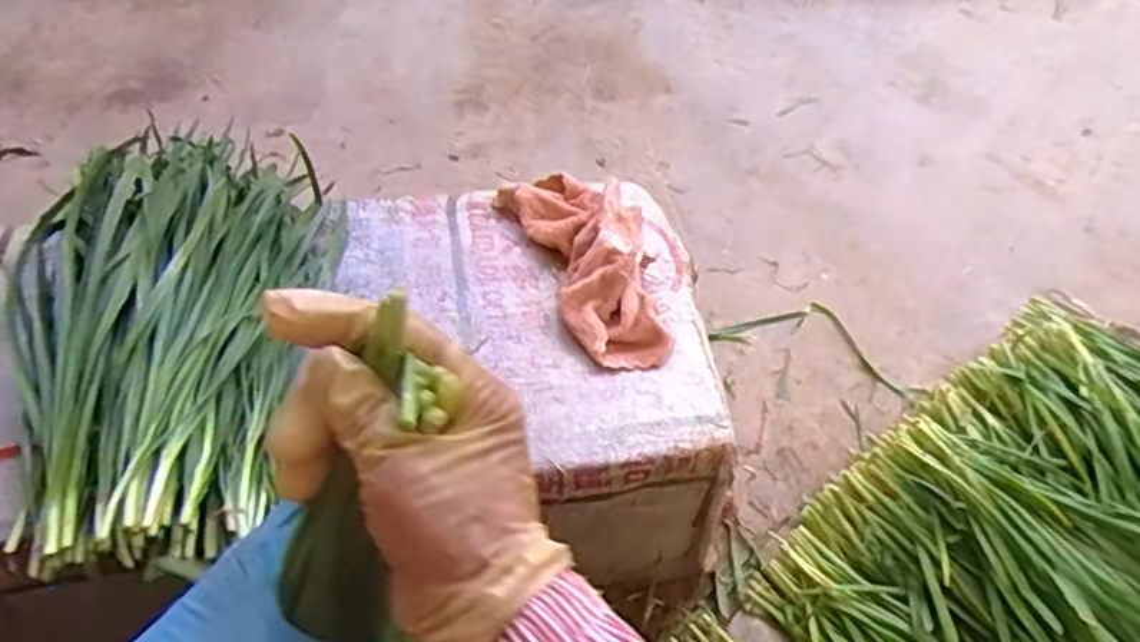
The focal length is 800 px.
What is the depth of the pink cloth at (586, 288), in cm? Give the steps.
Edges: (547, 175), (657, 367)
Physical span ≈ 20.1 cm
Span in pixels = sqrt((657 - 547)^2 + (367 - 175)^2) = 221 px
Distance = focal length * physical span / span in pixels = 800 * 20.1 / 221 = 72.8 cm
